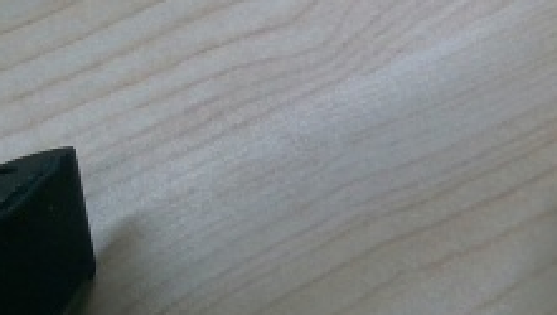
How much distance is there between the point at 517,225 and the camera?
0.094m

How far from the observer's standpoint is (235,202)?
9.9 centimetres

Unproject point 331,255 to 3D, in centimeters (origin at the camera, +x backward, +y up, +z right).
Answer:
(-9.4, -1.7, 0.9)

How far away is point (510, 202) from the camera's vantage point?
0.096 metres

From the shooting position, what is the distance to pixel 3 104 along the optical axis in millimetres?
110

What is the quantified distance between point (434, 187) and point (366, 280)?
2.2 cm

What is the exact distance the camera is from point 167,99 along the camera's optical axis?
10.8 centimetres

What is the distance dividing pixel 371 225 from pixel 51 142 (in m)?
0.062

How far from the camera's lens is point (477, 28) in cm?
11.2

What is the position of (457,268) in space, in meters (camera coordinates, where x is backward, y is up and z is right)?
(-0.092, -0.019, 0.031)

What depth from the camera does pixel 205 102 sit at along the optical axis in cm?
10.8

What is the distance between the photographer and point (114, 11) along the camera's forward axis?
118mm

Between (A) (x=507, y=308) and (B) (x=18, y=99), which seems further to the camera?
(B) (x=18, y=99)

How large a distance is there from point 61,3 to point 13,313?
0.074 meters

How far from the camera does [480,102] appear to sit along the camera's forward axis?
0.344ft

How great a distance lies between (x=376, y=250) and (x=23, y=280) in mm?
54

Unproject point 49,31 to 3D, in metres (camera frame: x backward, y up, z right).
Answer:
(-0.116, 0.026, -0.047)

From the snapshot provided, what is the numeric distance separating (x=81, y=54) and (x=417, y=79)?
2.66 inches

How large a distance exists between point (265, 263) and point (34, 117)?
0.053m
